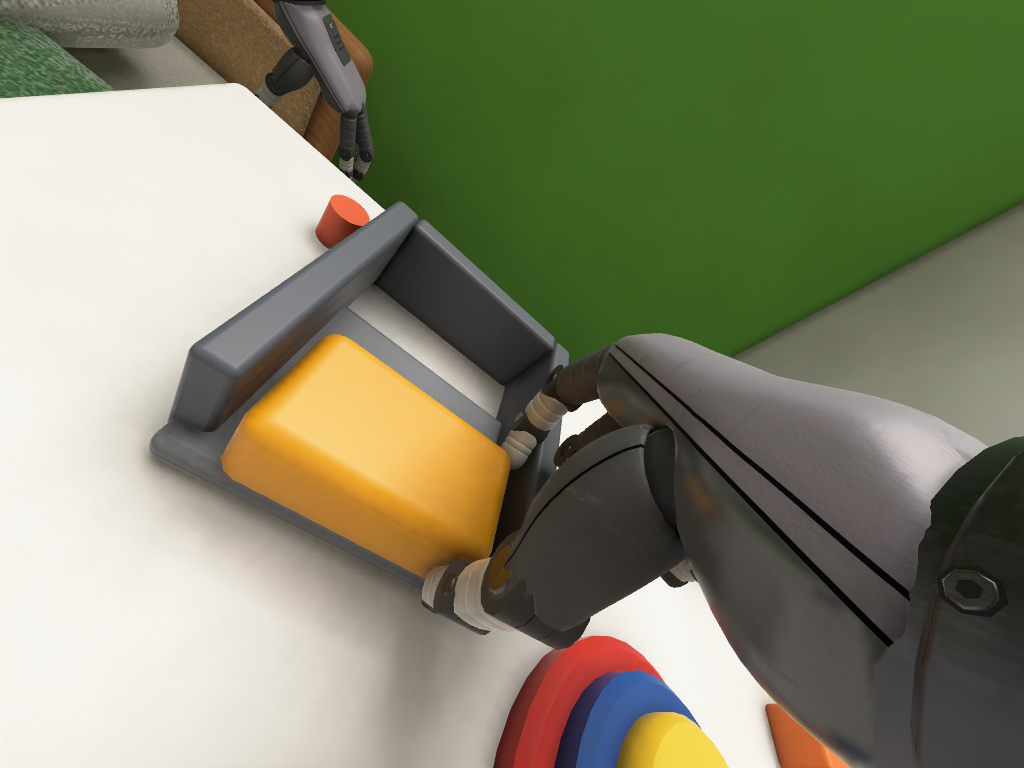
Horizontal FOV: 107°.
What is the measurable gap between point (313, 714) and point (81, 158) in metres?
0.225

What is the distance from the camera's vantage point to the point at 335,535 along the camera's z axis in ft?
0.445

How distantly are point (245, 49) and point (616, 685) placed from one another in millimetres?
1078

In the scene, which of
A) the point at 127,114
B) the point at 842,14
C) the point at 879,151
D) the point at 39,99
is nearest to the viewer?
the point at 39,99

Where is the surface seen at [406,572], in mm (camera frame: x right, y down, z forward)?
(-41, 73, 146)

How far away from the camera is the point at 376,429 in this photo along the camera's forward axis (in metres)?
0.128

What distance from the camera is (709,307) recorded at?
1190 millimetres

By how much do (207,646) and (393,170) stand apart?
4.052ft

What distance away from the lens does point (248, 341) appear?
0.109 metres

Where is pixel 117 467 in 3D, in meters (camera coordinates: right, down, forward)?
(-0.120, 0.025, 0.115)

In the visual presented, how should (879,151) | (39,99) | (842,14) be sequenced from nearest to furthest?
(39,99)
(842,14)
(879,151)

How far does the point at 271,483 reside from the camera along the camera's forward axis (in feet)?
0.390

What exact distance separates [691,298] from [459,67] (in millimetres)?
892

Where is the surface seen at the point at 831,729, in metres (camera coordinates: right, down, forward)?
(0.035, 0.038, 0.042)

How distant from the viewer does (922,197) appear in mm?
918

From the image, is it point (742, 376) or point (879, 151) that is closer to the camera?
point (742, 376)

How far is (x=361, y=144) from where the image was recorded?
0.477 metres

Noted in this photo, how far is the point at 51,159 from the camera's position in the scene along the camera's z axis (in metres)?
0.144

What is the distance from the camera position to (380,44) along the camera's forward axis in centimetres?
91.6

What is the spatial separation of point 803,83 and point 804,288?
20.30 inches

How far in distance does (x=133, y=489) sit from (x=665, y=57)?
3.754 ft

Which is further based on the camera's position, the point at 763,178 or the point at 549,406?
the point at 763,178

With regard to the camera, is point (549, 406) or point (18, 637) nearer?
point (18, 637)
